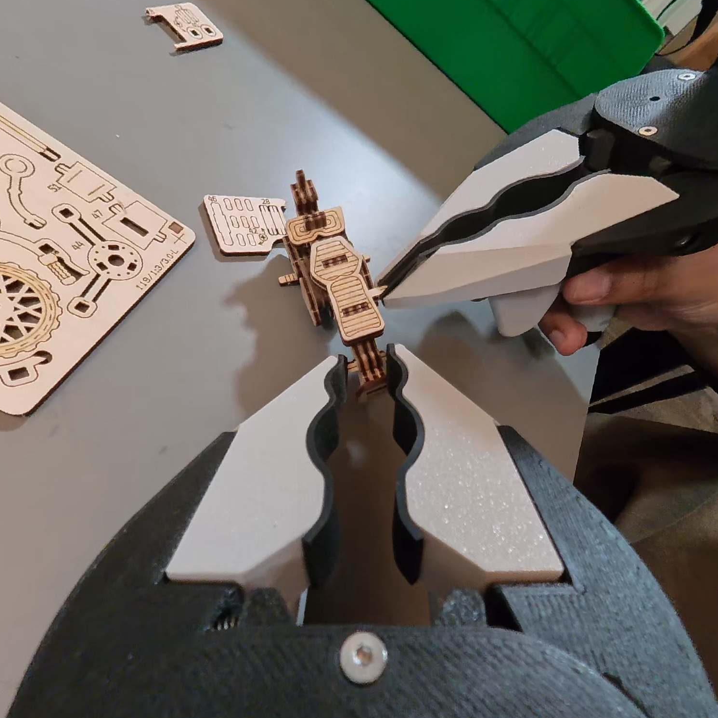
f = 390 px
Pixel [181, 437] lies at roughly 132mm from the camera.
Measured from the camera, pixel [616, 71] is 280mm away.
The difference in camera distance, pixel [660, 417] minus pixel [213, 262], is 1487mm.
Pixel [12, 125] is at a depth of 149mm.
The distance separating pixel [181, 437] and pixel [660, 417] is roughly 2072mm.
The z-distance from the camera to pixel [121, 10] is 197mm.
